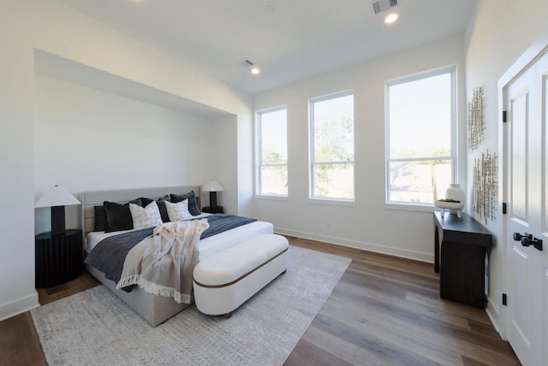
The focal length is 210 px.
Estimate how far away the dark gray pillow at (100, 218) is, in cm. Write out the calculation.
Endpoints: (100, 205), (100, 231)
Real size ~ 39.1 cm
Apparent size = 231 - 205 = 26 px
Depth = focal length * real size / apparent size = 210 * 39.1 / 26 = 315.8 cm
